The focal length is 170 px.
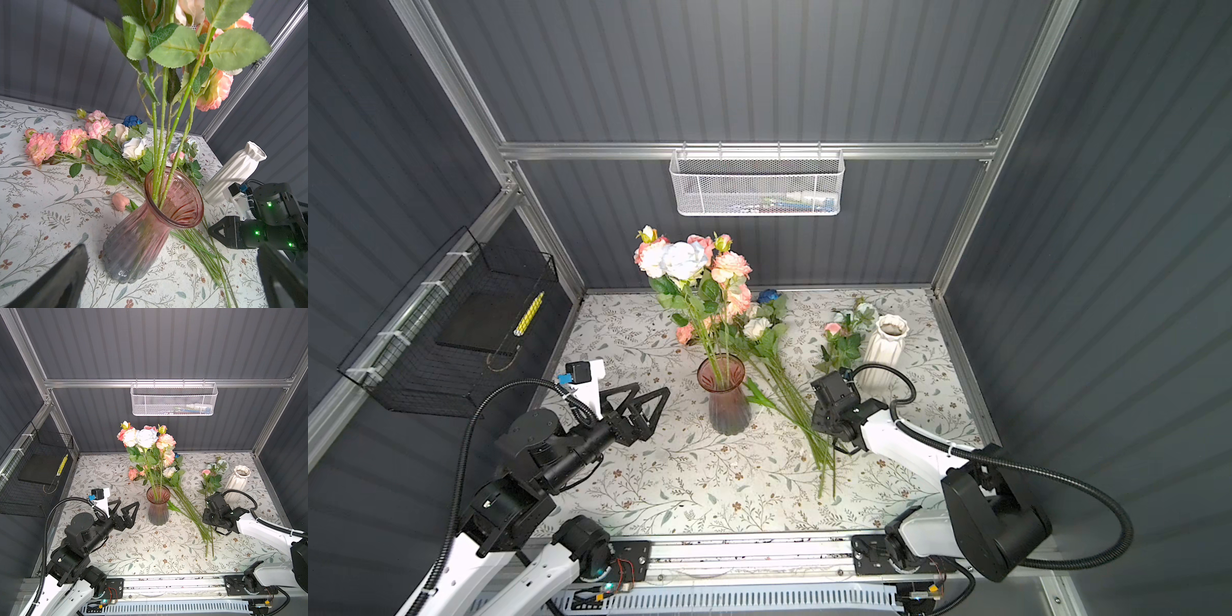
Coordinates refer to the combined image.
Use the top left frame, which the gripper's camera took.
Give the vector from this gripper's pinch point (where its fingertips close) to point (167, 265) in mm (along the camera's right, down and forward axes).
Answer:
(24, 191, 303)

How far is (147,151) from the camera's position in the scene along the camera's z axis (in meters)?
0.494

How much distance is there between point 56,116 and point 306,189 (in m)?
0.919

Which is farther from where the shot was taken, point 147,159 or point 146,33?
point 147,159

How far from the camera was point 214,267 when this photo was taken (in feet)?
1.422

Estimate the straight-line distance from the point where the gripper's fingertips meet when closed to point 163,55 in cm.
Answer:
15.7

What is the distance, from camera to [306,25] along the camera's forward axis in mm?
635

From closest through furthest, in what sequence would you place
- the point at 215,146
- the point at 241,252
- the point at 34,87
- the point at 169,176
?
the point at 169,176 < the point at 241,252 < the point at 34,87 < the point at 215,146

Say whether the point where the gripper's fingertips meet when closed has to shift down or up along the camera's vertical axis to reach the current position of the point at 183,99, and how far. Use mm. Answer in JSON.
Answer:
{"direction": "up", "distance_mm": 109}

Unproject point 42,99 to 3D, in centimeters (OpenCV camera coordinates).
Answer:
(-34.8, -16.3, 59.0)

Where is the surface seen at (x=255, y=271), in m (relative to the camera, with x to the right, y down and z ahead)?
(0.308, 0.335, 0.492)

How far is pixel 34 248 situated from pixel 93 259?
101mm

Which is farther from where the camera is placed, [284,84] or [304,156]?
[284,84]

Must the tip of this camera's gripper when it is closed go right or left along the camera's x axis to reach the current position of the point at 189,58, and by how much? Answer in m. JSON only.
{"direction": "right", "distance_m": 0.027}

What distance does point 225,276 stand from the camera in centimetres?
43.8

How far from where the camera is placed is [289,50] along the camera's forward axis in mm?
685

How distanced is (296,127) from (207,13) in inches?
28.65

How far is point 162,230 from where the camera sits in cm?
25.2

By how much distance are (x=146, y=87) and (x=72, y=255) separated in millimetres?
140

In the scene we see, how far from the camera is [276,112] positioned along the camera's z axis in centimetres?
71.1

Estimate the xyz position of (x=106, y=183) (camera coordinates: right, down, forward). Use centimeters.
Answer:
(-12.3, 7.3, 47.2)

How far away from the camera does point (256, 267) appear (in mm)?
503

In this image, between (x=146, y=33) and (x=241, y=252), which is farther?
(x=241, y=252)

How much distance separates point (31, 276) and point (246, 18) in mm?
465

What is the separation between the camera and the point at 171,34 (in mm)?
159

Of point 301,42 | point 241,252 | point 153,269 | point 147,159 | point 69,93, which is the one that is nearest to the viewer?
point 153,269

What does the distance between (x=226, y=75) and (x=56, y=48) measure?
1.611 ft
